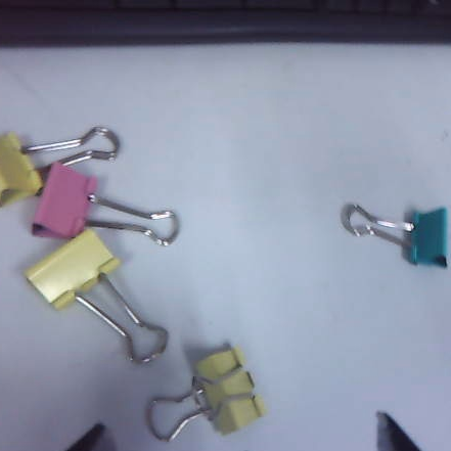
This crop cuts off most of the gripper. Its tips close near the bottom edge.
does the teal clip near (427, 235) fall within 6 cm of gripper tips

no

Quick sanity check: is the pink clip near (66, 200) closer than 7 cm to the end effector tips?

no

